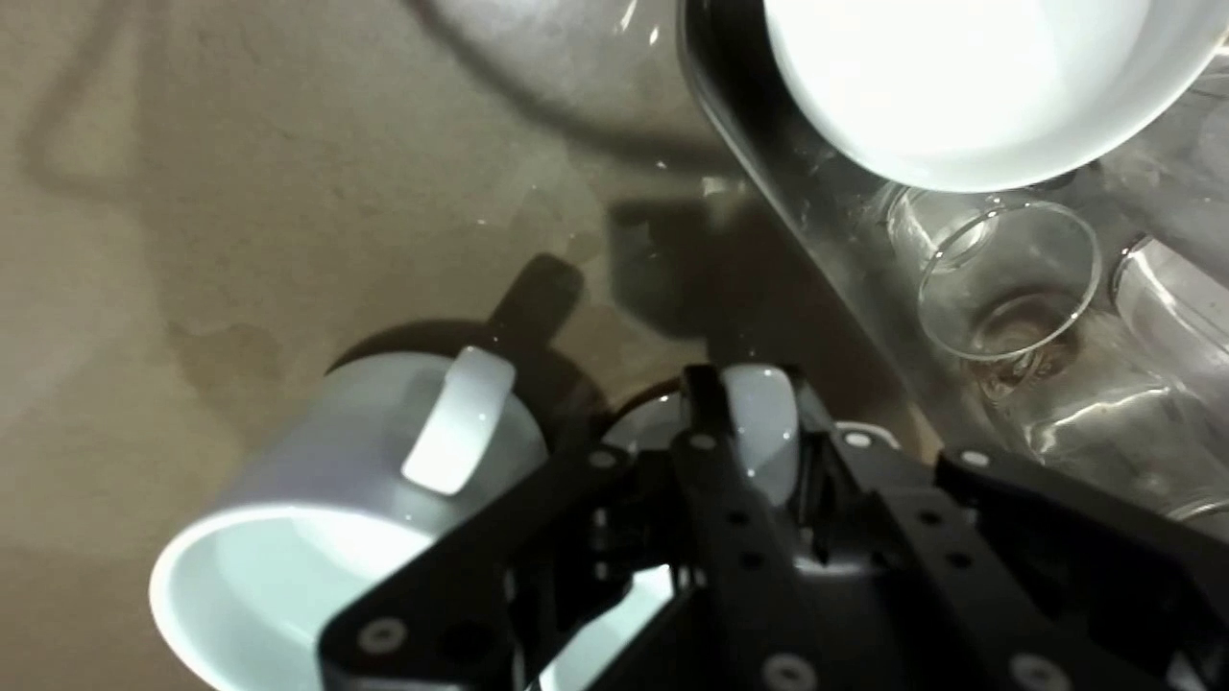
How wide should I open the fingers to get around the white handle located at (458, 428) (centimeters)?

1.5

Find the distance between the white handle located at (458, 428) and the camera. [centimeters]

15.8

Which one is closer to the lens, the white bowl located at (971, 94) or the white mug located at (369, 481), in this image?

white mug

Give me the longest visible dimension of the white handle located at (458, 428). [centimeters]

3.5

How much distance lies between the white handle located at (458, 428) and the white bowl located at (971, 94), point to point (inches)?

9.4

